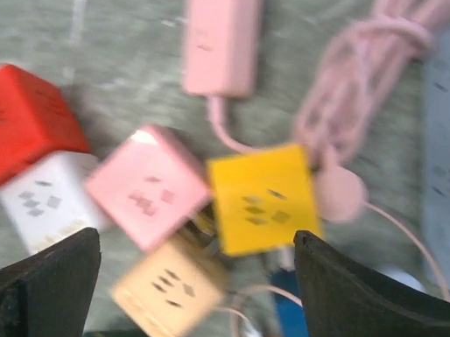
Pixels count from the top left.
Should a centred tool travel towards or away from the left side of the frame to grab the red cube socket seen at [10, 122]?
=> Towards.
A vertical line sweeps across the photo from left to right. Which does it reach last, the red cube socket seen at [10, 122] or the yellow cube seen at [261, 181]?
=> The yellow cube.
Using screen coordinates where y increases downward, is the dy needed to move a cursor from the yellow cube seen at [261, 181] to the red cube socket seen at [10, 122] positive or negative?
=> Negative.
